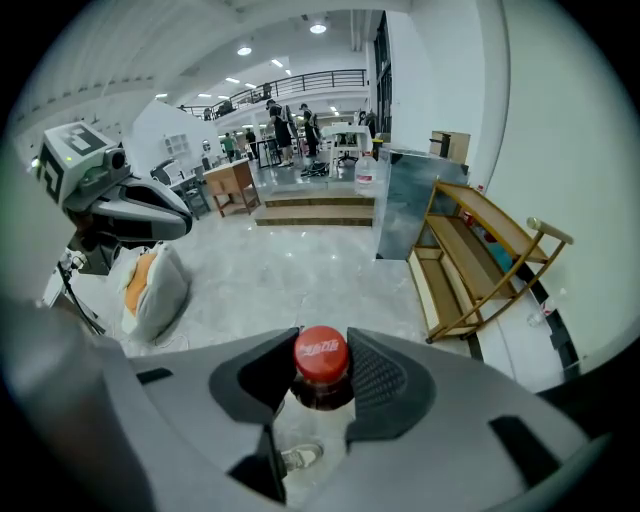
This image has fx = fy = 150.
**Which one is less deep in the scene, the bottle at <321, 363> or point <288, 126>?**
bottle at <321, 363>

